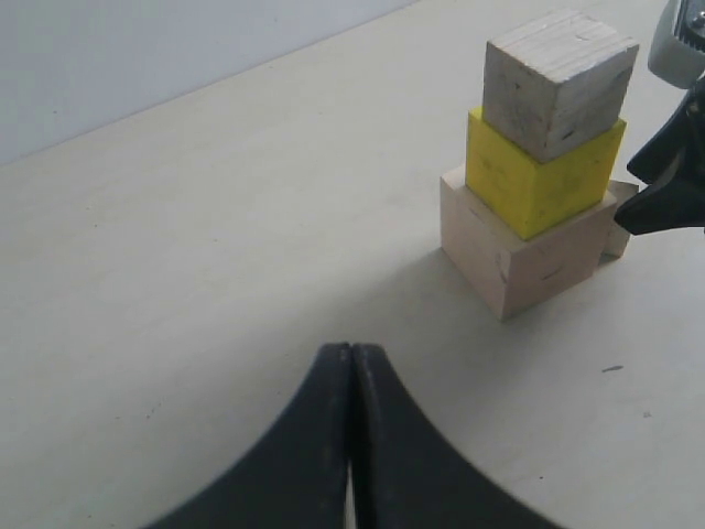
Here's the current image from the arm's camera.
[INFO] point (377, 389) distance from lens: 9cm.
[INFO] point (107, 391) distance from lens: 39cm.
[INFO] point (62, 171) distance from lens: 56cm.
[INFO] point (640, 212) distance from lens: 30cm.
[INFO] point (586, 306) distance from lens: 38cm.
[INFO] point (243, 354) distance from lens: 39cm.
